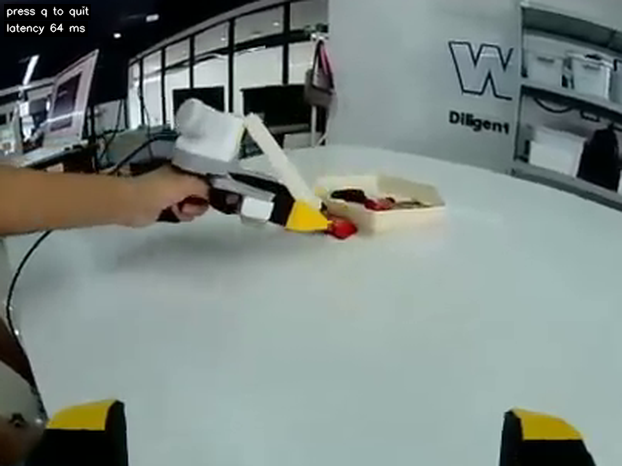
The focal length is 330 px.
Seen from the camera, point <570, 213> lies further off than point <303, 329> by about three hundred fifty-one millimetres.
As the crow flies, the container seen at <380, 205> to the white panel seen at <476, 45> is two thousand six hundred twenty millimetres.
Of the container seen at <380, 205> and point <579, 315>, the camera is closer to point <579, 315>.
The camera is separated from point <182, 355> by two hundred two millimetres.
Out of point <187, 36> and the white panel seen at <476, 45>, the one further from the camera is point <187, 36>.
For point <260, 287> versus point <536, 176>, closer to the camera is point <260, 287>.
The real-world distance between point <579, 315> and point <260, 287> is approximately three hundred twenty-three millimetres.
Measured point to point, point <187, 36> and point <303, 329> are five thousand three hundred seven millimetres apart.
